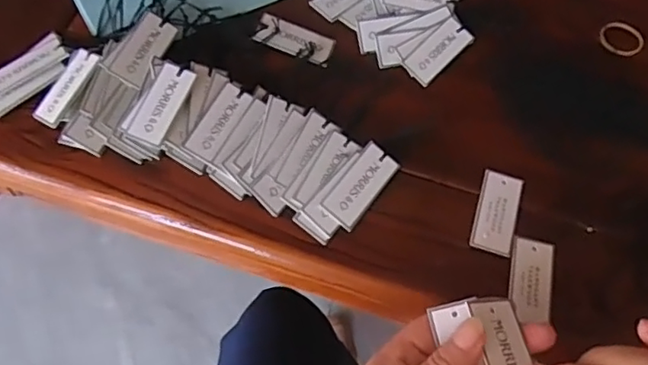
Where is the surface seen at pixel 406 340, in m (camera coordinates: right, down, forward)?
(0.043, 0.083, 0.306)

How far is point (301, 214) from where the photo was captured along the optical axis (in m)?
0.372

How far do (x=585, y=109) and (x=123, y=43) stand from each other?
0.341 metres

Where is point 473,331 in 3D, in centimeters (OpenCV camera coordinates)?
(7.1, 7.2, 28.0)

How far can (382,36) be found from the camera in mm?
443

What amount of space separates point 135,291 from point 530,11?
88.0 cm

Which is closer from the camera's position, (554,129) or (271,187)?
(271,187)

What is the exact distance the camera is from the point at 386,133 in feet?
1.323

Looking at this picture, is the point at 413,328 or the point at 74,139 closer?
the point at 413,328

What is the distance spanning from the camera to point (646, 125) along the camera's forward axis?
437mm

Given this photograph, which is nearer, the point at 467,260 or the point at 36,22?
the point at 467,260

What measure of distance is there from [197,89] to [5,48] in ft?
0.534

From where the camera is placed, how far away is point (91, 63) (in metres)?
0.400

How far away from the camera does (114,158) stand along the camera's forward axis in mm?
392

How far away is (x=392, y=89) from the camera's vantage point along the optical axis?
0.424m

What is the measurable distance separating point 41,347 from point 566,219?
1062 mm

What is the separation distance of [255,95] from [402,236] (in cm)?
13.8

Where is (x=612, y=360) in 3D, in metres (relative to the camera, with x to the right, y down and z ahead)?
(0.123, 0.076, 0.250)

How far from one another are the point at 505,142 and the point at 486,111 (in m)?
0.028

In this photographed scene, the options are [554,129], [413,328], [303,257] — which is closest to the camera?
[413,328]

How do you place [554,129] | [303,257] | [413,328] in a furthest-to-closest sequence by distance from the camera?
[554,129]
[303,257]
[413,328]

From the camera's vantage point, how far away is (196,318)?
3.631 feet

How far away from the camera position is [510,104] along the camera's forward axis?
43.3cm
